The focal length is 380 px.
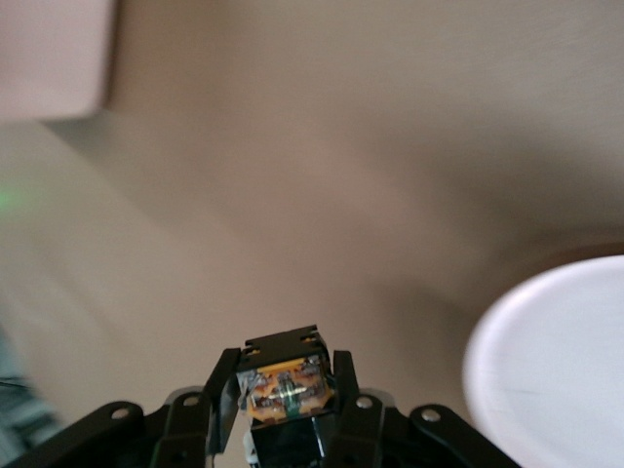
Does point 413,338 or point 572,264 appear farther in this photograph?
point 413,338

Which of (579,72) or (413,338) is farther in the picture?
(413,338)

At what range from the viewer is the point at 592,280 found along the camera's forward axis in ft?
0.697

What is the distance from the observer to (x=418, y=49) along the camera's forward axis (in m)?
0.238

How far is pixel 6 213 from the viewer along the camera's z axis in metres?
0.620

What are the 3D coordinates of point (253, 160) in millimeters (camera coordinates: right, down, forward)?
(-54, -66, 328)

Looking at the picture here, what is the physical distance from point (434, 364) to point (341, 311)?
84 millimetres

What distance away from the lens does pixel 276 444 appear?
0.133 meters

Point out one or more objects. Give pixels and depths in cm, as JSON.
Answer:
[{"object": "switch", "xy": [285, 382], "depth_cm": 13.4}]

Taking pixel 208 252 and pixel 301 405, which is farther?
pixel 208 252

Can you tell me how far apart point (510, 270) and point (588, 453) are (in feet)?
0.424

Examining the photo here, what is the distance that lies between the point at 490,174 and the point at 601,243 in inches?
2.84

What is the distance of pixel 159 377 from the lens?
1.646 feet

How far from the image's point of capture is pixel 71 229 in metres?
0.521

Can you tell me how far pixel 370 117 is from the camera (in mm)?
266

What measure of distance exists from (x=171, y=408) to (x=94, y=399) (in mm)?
647

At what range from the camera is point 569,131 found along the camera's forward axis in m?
0.209

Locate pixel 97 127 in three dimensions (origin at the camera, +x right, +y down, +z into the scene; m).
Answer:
(-0.250, -0.125, 0.430)
